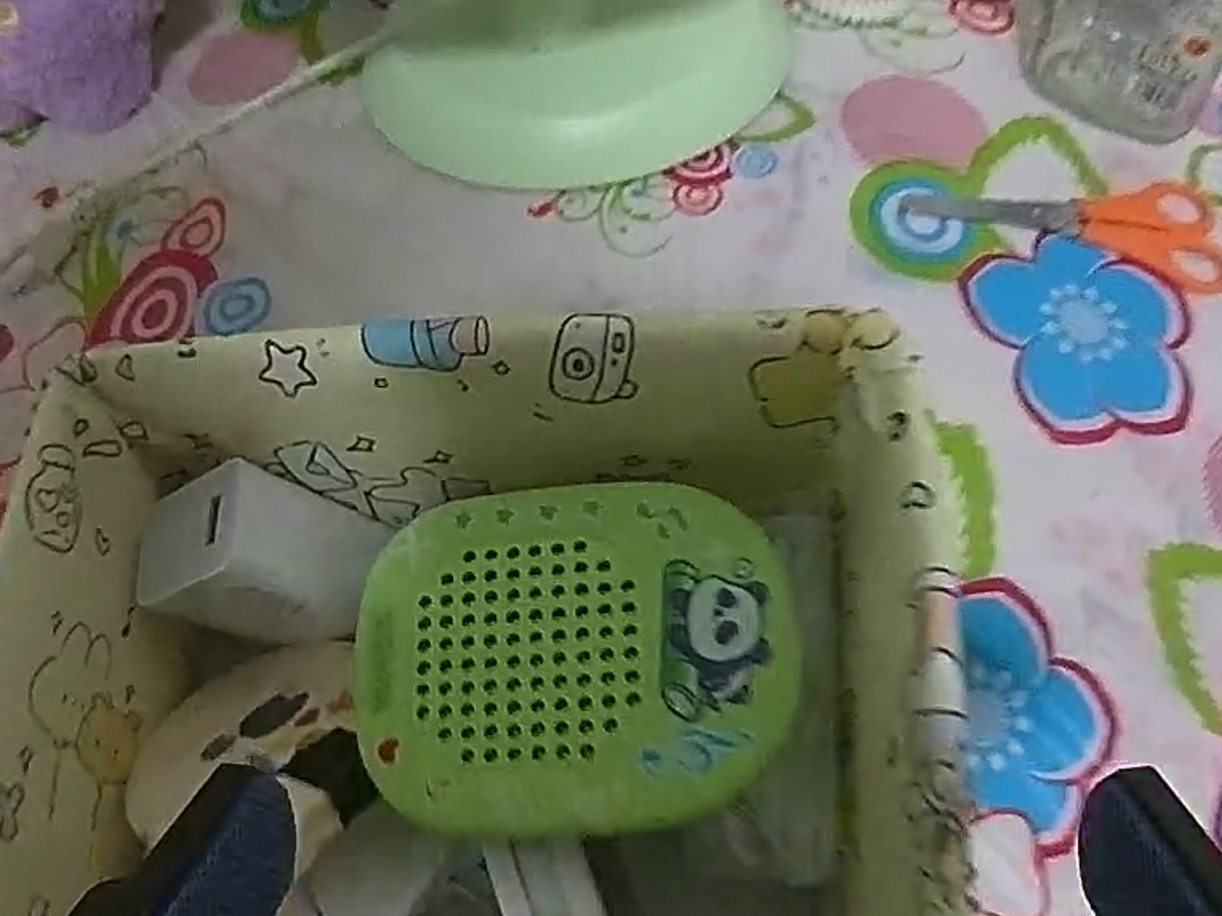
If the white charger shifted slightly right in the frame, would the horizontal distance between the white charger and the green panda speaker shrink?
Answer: yes
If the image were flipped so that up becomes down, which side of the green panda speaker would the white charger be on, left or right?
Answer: left
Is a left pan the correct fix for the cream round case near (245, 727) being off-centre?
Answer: yes
